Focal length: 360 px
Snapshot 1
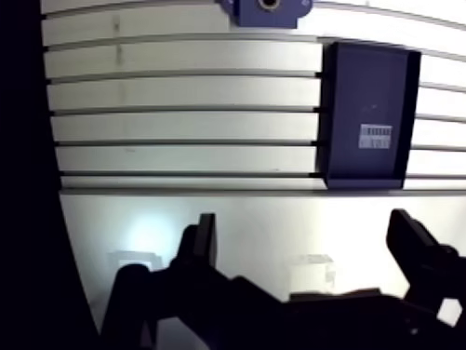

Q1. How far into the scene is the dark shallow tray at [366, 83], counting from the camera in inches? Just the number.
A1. 18.3

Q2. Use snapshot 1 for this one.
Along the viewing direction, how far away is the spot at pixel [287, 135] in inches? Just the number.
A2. 19.9

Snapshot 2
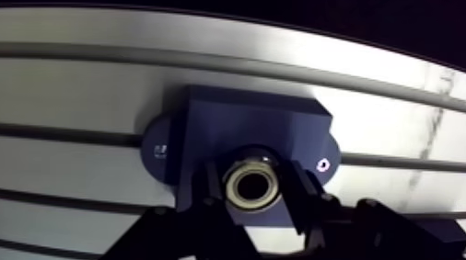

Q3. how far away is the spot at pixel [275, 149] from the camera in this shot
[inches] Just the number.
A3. 7.2

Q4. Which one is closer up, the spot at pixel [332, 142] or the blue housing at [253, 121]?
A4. blue housing at [253, 121]

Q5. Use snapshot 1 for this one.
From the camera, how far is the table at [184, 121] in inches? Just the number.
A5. 19.7

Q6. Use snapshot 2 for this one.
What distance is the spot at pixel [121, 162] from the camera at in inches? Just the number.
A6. 7.9

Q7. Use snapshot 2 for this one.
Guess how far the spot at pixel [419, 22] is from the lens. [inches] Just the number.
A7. 7.6

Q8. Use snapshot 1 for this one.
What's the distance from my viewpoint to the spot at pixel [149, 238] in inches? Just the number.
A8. 22.1

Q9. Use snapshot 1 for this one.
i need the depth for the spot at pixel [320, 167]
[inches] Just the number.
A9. 20.6

